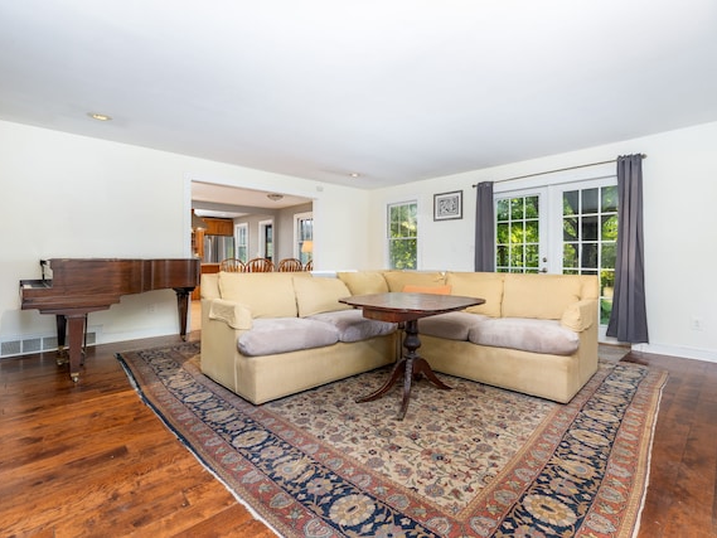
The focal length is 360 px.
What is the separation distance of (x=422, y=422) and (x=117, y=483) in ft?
5.02

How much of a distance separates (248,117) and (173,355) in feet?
7.99

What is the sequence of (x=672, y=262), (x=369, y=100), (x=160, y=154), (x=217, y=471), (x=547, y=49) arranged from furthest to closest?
(x=160, y=154) → (x=672, y=262) → (x=369, y=100) → (x=547, y=49) → (x=217, y=471)

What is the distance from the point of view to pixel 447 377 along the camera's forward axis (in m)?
2.94

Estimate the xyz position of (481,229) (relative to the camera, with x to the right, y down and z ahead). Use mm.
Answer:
(1758, -553, 4961)

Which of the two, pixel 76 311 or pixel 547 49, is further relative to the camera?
pixel 76 311

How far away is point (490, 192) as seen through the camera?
16.2 feet

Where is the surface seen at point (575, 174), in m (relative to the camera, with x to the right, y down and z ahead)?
(2.63, -1.14, 4.18)

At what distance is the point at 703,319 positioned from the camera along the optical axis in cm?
336

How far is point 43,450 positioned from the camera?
1.91 metres

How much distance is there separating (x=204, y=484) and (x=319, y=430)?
2.14ft

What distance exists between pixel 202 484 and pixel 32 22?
260 centimetres

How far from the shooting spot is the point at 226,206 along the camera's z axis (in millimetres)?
8334

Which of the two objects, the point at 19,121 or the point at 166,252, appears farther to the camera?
the point at 166,252

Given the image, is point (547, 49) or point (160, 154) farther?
point (160, 154)

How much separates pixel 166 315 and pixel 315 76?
3.61 metres

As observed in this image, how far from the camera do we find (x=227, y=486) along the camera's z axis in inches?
61.8

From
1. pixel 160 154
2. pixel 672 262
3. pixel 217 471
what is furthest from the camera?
pixel 160 154

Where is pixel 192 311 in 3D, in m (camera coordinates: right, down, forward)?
(-2.97, 0.77, 6.56)

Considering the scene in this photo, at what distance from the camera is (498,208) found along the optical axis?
5018 mm

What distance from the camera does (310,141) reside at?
158 inches

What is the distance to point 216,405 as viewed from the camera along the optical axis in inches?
96.4

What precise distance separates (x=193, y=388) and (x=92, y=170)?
9.72ft
